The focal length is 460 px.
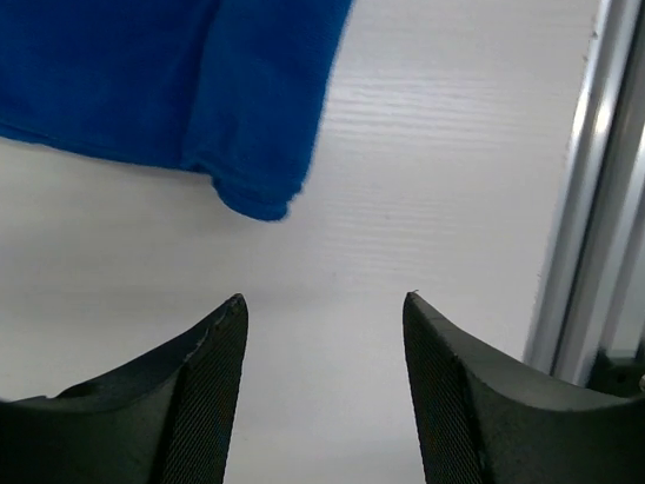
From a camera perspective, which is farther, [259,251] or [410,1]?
[259,251]

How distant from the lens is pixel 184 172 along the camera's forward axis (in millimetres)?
231

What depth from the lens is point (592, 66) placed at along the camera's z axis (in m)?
0.247

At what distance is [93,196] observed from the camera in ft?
0.752

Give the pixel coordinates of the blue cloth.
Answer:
(148, 59)

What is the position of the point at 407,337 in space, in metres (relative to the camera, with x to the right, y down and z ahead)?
(0.027, 0.029, 0.143)

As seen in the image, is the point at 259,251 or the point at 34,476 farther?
the point at 259,251

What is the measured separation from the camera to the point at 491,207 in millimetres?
259

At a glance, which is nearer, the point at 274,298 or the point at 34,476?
the point at 34,476

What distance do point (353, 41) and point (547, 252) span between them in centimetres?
16.7

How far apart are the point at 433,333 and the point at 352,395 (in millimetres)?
191

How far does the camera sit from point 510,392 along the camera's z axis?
7.3 centimetres

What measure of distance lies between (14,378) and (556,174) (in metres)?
0.322

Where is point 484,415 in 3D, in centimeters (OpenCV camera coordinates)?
(2.6, 2.8, 7.4)

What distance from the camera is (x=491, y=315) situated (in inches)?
11.06

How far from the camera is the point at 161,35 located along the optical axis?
8.12 inches

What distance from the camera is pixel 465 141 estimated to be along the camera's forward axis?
24.5 cm

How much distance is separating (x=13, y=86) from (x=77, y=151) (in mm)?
35
